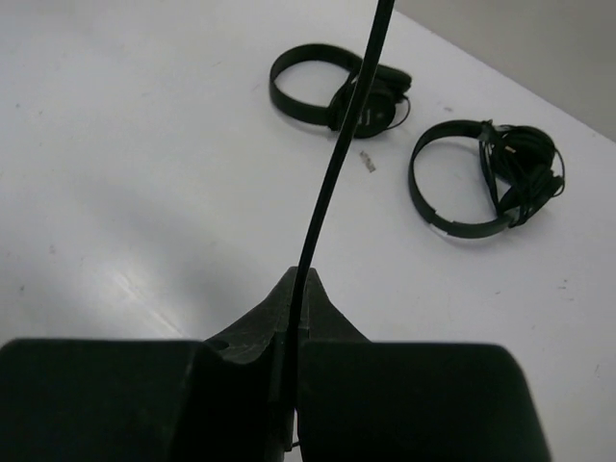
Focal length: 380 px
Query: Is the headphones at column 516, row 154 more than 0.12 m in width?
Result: yes
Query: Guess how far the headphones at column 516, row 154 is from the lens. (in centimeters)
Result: 42.7 cm
